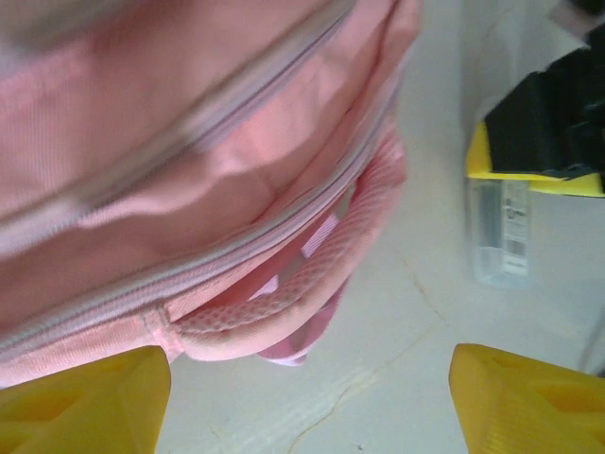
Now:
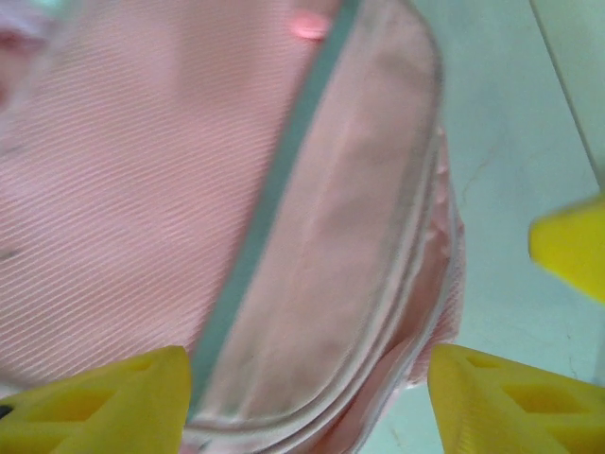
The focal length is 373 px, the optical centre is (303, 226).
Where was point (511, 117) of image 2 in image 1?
out of view
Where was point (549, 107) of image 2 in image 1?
out of view
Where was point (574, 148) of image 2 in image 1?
out of view
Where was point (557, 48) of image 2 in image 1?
out of view
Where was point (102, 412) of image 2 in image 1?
on the gripper
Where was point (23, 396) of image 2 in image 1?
on the gripper
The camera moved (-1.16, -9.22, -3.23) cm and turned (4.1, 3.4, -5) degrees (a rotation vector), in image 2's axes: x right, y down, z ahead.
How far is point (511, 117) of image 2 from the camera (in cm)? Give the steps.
Match in image 1: out of view, so can't triangulate
Depth ≈ 44.0 cm
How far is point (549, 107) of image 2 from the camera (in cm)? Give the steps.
Match in image 1: out of view, so can't triangulate
Depth ≈ 48.8 cm
